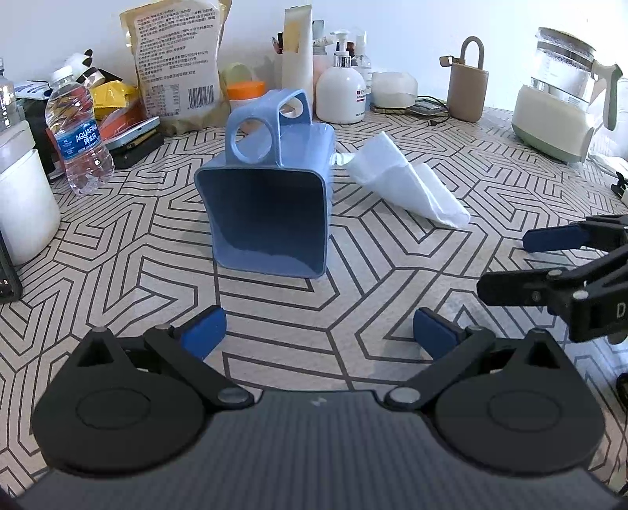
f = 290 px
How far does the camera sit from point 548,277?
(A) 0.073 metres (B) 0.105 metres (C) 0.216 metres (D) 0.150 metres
B
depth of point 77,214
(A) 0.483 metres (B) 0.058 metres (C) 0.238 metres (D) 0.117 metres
C
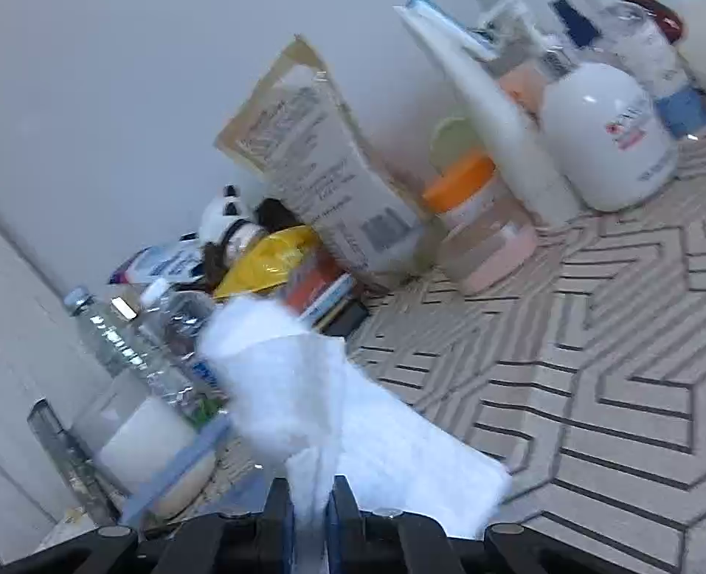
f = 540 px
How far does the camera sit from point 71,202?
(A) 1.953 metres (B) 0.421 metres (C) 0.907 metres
C
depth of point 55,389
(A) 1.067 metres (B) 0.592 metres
A
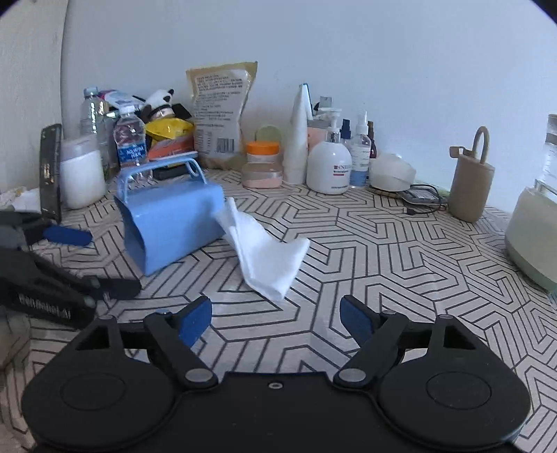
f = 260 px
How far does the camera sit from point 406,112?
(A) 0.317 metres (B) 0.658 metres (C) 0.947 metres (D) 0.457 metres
D
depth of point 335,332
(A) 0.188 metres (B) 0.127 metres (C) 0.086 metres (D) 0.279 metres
A
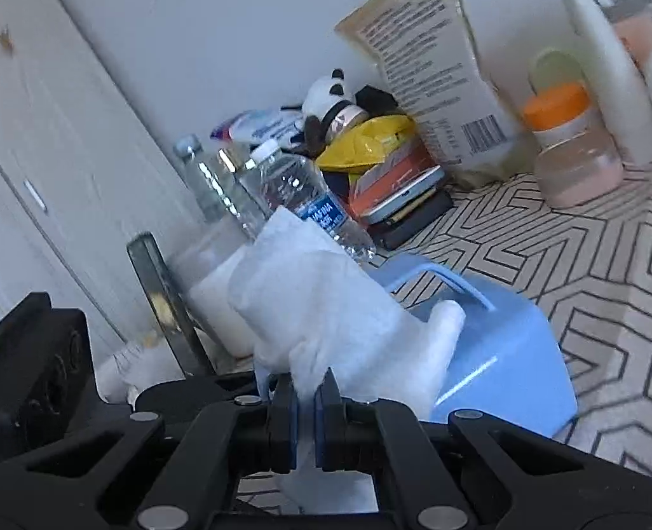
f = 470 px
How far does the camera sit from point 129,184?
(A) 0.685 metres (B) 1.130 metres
B
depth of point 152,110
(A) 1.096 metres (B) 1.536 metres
A
